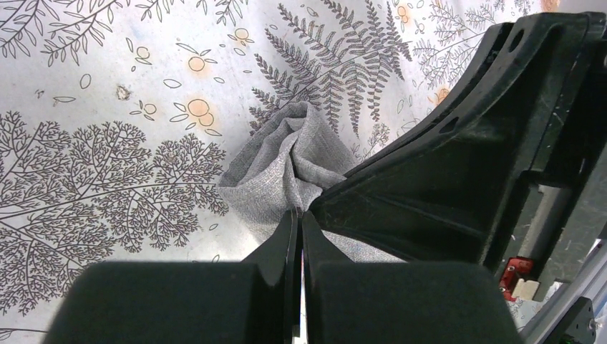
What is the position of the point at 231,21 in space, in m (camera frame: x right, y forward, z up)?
(-0.043, 0.178, 0.089)

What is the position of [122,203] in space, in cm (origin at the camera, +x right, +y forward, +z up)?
(-9.2, 15.3, -1.4)

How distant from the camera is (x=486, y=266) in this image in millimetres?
119

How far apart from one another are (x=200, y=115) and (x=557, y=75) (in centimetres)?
15.6

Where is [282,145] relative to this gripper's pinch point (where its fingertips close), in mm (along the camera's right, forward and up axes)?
(-10, 11, 34)

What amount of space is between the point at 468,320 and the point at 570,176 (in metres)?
0.102

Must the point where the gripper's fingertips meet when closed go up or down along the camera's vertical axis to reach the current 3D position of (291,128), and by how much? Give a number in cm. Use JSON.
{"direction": "up", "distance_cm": 4.6}

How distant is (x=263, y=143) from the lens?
0.179 metres

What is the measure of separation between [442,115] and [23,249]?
0.638 ft

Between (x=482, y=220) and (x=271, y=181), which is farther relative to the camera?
(x=271, y=181)

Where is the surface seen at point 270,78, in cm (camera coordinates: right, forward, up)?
(-2.1, 19.1, 6.0)

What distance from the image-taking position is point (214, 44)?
0.174m

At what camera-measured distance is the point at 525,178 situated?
0.106 meters

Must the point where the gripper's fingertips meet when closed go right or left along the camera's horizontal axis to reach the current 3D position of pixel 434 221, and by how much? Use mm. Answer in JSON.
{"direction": "right", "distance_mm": 57}

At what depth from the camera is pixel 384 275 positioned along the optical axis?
0.033m

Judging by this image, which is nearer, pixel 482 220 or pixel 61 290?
pixel 482 220

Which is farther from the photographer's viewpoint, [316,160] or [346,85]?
[346,85]

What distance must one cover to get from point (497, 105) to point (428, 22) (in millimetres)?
191

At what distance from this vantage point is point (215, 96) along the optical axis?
175mm

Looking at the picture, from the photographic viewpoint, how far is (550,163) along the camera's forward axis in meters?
0.103

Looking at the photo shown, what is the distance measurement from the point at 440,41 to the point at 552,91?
7.95 inches

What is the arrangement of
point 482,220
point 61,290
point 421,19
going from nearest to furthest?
point 482,220 → point 61,290 → point 421,19

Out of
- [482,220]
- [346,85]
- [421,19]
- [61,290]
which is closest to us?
[482,220]

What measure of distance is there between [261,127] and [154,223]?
0.081 m

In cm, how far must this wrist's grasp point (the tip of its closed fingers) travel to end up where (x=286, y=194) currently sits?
1.2

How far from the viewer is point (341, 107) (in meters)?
0.219

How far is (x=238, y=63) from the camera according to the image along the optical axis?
181 mm
